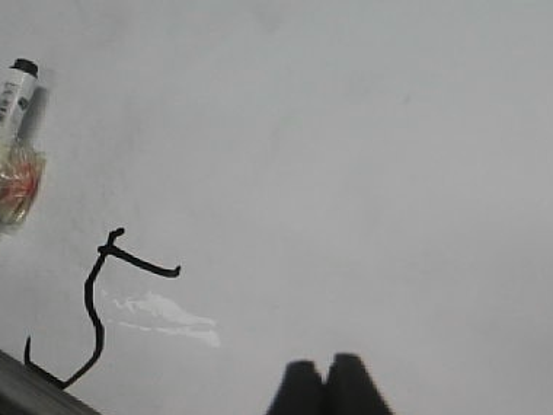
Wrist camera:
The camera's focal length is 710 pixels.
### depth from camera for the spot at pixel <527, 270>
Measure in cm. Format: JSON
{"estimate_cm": 29.5}

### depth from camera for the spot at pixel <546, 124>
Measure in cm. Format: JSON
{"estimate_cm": 30.6}

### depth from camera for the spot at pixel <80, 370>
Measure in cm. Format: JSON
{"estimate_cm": 37.9}

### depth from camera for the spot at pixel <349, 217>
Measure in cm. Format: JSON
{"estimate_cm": 33.6}

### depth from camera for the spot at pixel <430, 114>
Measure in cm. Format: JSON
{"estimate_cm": 33.1}

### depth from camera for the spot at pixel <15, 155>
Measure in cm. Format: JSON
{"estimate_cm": 42.1}

